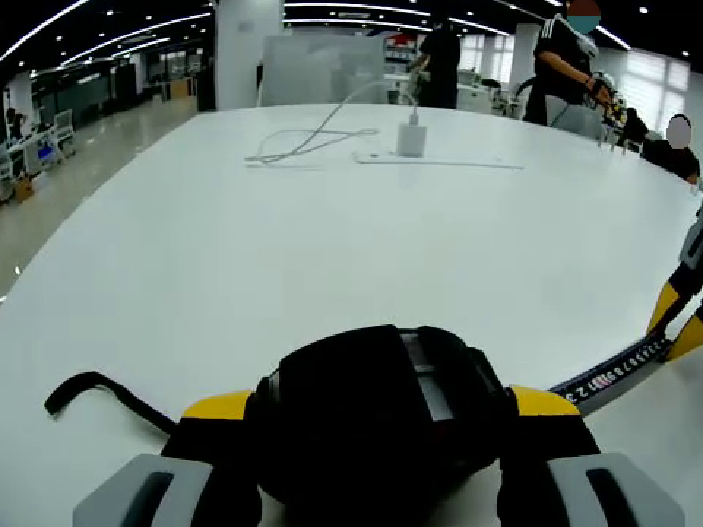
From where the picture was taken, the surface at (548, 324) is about 7.4 inches away.
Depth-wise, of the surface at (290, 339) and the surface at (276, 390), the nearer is the surface at (276, 390).
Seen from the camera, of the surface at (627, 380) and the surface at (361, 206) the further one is the surface at (361, 206).
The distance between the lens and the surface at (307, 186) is 14.3 inches.
